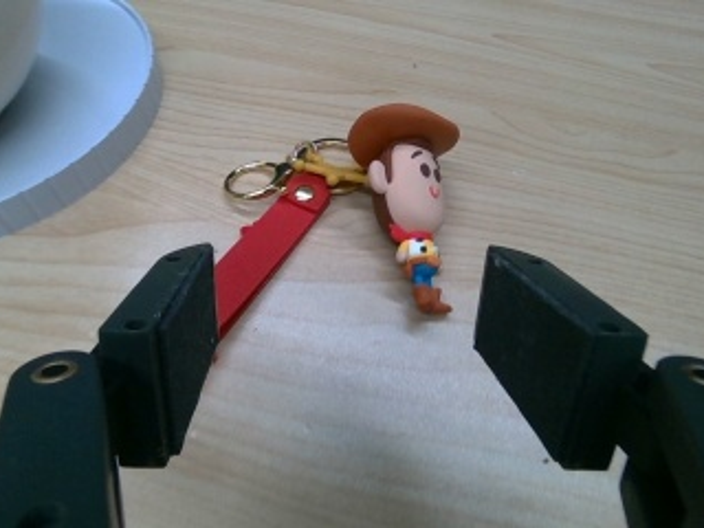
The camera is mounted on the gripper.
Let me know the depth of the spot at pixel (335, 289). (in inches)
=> I'd say 6.5 inches.
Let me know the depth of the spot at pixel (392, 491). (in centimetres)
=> Its depth is about 13.2 centimetres.
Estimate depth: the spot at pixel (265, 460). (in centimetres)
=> It's 13.3 centimetres away.
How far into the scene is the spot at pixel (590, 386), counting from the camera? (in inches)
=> It's 2.8 inches away.
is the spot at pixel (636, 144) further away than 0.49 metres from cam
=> no
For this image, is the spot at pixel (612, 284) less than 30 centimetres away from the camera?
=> yes
